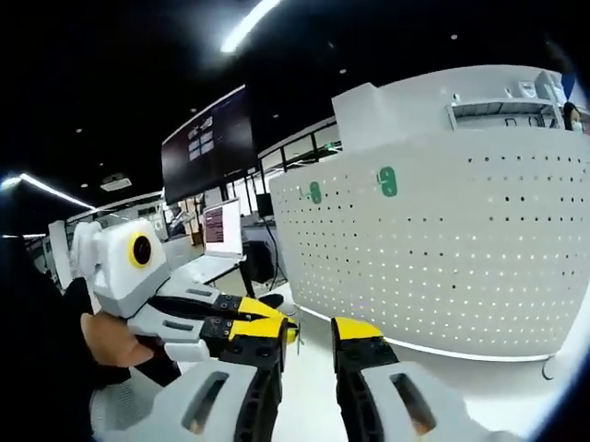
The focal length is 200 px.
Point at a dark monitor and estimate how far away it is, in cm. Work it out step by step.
Location: (263, 200)
Edges: (263, 193), (266, 215)
Size in the image = √((266 - 263)² + (215 - 193)²) = 22 px
True size ≈ 33.2 cm
Depth = focal length × true size / size in the image = 200 × 33.2 / 22 = 301.8 cm
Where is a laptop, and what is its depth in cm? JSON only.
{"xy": [222, 257], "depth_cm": 81.0}
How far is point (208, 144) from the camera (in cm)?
64.5
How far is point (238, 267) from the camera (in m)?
0.702
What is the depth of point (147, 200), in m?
4.269
